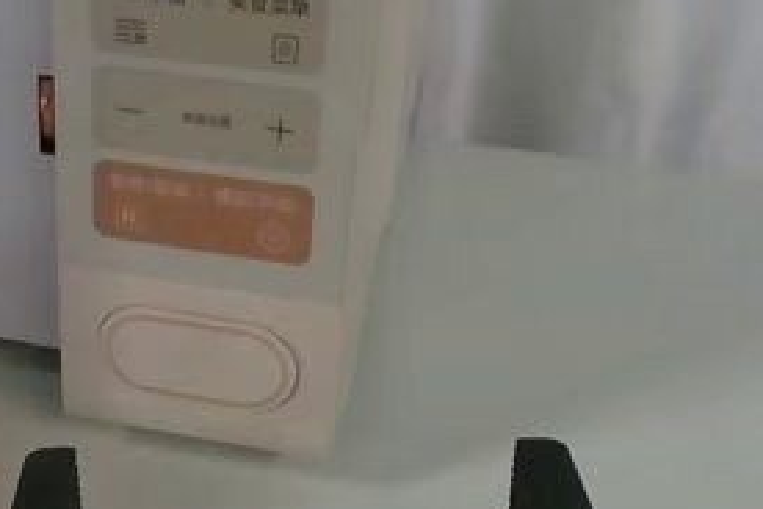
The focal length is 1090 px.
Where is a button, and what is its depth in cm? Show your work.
Position in the image: (186, 361)
Edges: (101, 343), (298, 371)
Span in pixels = √((298 - 101)² + (371 - 343)²) = 199 px
True span ≈ 5.6 cm
Depth = focal length · true span / span in pixels = 1090 · 5.6 / 199 = 30.7 cm
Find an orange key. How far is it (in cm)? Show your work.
Position in the image: (197, 217)
Edges: (93, 196), (311, 228)
Span in pixels = √((311 - 93)² + (228 - 196)²) = 220 px
True span ≈ 5.9 cm
Depth = focal length · true span / span in pixels = 1090 · 5.9 / 220 = 29.2 cm
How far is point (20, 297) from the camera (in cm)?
31.1
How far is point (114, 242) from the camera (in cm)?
29.4
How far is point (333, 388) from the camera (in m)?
0.30
